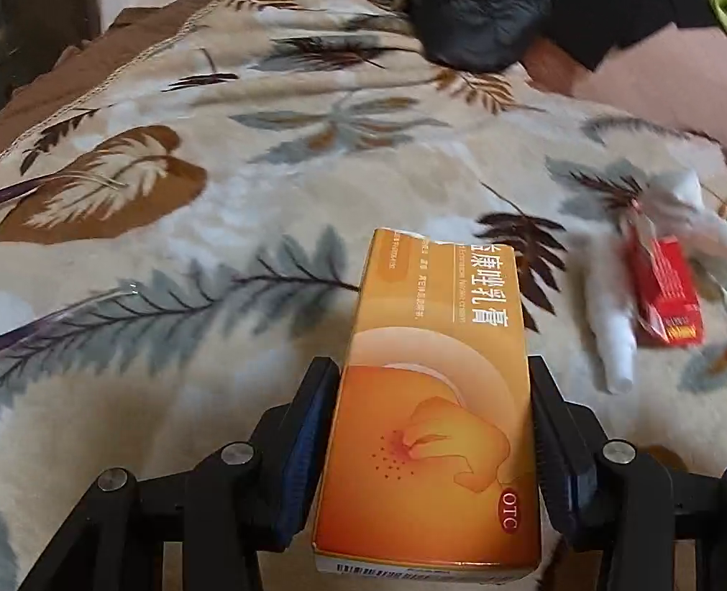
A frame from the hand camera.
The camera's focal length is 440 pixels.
**depth of point (224, 589)
(in cm) Reply in plain English.**
It's about 5 cm away.

**What is the direct line distance between point (669, 284) and point (338, 532), in cm? Reply in plain English.**
roughly 24 cm

**Is point (529, 93) at a shallower depth than point (170, 497)? Return a boolean.**
false

